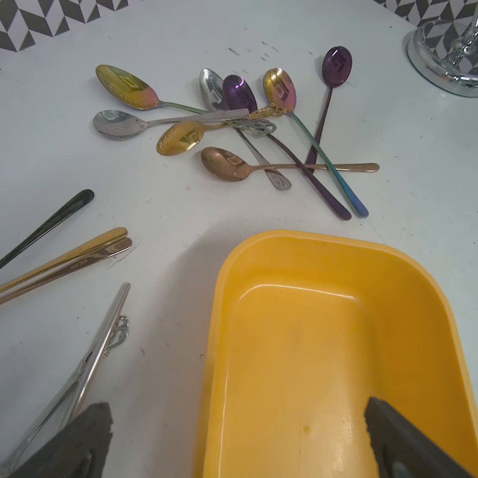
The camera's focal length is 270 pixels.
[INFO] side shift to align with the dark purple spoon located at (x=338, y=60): right by 164 millimetres
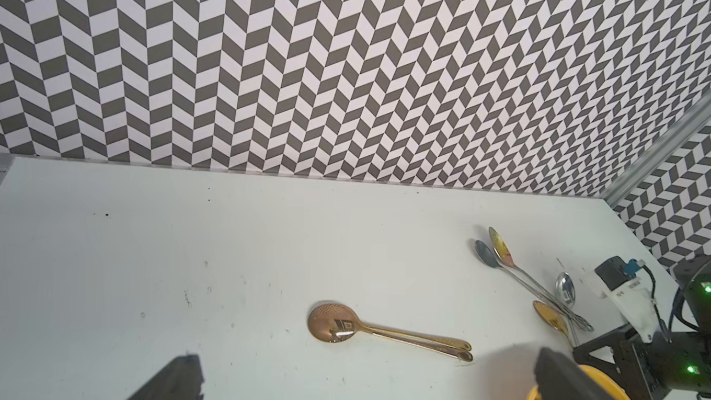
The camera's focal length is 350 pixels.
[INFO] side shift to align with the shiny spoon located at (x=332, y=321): left by 12 millimetres
